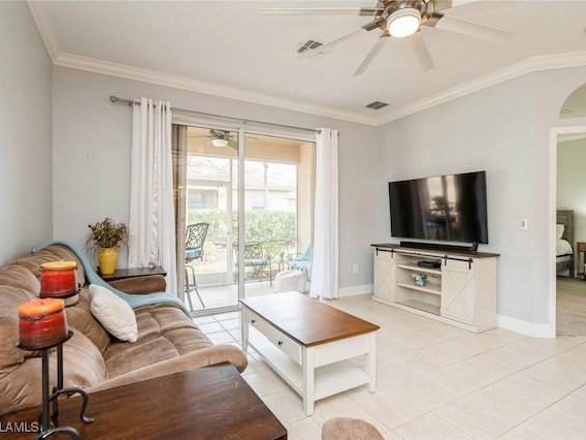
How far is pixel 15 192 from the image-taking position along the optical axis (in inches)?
80.8

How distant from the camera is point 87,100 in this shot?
3.31 metres

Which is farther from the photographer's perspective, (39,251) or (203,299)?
(203,299)

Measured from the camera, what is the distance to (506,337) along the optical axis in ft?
10.5

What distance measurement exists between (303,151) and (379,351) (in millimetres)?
3087

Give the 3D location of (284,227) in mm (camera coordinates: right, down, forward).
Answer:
(-130, 116, 4745)

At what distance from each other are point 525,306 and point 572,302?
76.4 inches

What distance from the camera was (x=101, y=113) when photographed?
3381 millimetres

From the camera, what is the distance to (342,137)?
4.90m

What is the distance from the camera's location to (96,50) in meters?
3.07

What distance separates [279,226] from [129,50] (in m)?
2.75

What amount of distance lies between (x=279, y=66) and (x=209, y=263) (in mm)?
2548

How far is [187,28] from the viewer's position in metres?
2.70

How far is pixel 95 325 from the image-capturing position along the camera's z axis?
1890 millimetres

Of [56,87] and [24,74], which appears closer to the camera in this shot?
[24,74]

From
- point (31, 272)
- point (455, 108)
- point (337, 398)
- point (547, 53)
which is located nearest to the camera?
point (31, 272)

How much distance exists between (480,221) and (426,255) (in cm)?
72

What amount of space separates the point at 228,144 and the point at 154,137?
97cm

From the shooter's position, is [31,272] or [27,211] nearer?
[31,272]

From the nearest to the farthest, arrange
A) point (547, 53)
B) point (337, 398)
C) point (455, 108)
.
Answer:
point (337, 398)
point (547, 53)
point (455, 108)

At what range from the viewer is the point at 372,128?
5.18 m

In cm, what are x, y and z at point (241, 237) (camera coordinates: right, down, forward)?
(-69, 23, 424)

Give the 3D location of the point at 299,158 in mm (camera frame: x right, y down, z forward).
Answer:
(107, -953, 4866)
